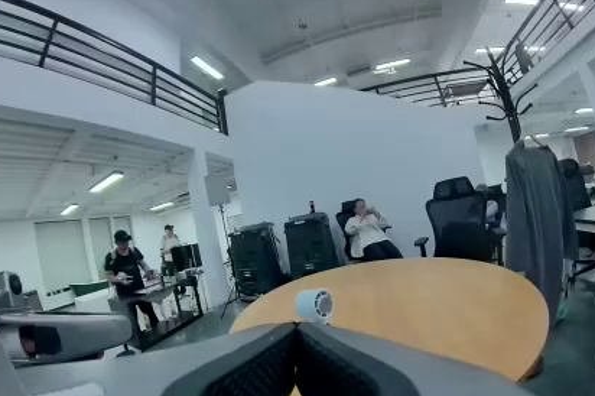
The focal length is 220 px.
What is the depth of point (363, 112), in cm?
252.0
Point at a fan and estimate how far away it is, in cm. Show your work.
Pixel: (314, 305)
Opposite edges: (295, 306), (332, 306)
Size in pixels = 332 - 295 = 37 px
Real size: about 6.0 cm
Distance = focal length * real size / size in pixels = 220 * 6.0 / 37 = 35.7 cm
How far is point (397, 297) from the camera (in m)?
0.572
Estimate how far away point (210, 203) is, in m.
2.185
